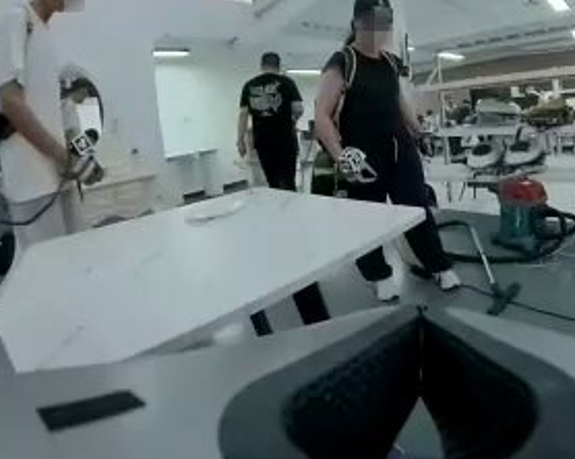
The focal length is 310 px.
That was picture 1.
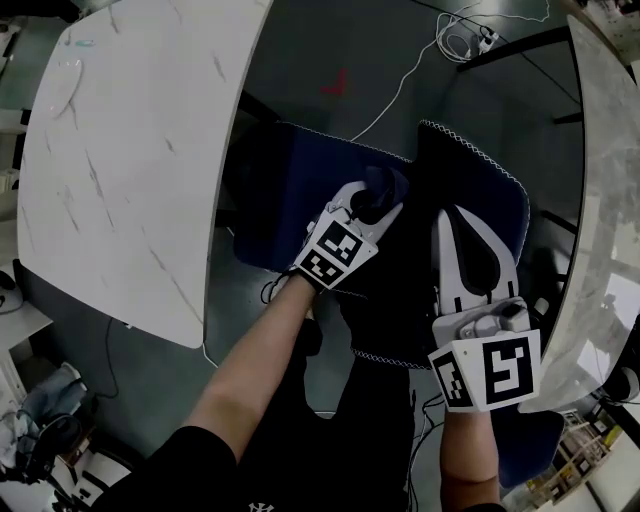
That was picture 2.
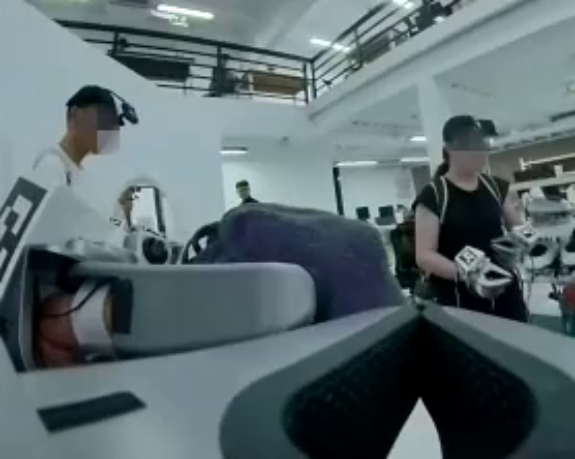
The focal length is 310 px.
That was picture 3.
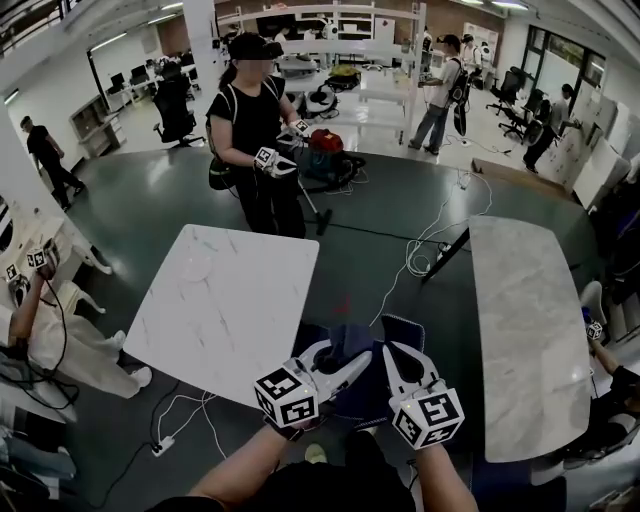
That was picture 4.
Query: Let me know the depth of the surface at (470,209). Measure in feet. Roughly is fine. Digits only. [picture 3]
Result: 4
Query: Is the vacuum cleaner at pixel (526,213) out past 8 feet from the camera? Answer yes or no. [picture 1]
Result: No.
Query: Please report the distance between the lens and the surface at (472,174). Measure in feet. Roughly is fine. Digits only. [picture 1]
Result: 8
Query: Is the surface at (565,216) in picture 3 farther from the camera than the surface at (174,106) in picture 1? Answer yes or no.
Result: No.
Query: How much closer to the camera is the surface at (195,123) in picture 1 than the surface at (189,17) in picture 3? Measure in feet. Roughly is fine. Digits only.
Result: 4
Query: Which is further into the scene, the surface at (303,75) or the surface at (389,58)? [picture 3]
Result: surface at (303,75)
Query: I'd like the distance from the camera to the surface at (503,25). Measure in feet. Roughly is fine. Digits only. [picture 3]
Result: 6
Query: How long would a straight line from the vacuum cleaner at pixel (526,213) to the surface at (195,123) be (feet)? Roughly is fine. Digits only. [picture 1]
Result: 17
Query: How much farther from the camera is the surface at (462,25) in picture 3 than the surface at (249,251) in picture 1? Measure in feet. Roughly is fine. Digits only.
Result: 5
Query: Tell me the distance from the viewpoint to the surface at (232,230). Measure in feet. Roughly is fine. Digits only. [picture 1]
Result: 2
